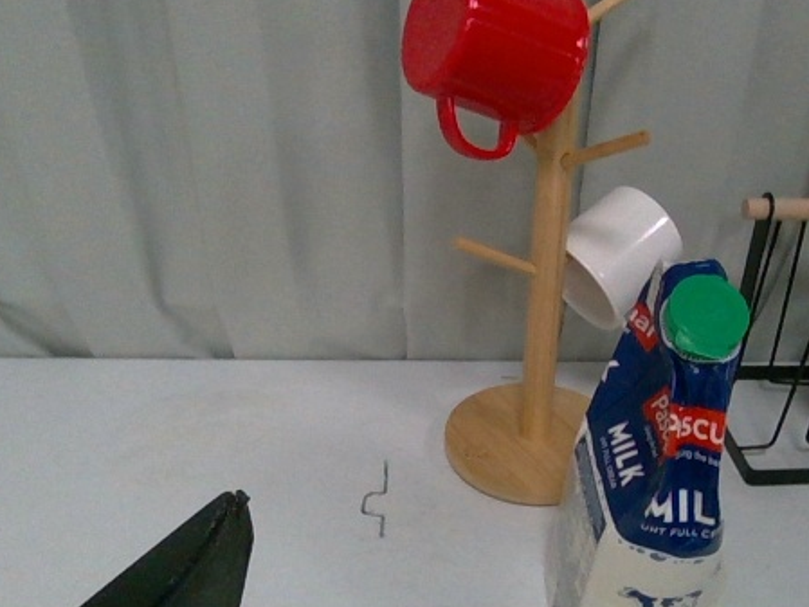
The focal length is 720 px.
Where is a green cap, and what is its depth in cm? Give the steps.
Location: (707, 310)
Endpoints: (665, 317), (748, 317)
Apparent span = 748 - 665 = 83 px
Actual span ≈ 2.9 cm
Depth = focal length × actual span / apparent span = 720 × 2.9 / 83 = 25.2 cm
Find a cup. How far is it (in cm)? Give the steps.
Location: (618, 242)
Endpoints: (571, 305), (655, 202)
Apparent span = √((655 - 571)² + (305 - 202)²) = 133 px
Actual span ≈ 8.4 cm
Depth = focal length × actual span / apparent span = 720 × 8.4 / 133 = 45.5 cm
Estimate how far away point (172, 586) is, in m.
0.08
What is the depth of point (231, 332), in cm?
58.0
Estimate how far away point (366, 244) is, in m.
0.53
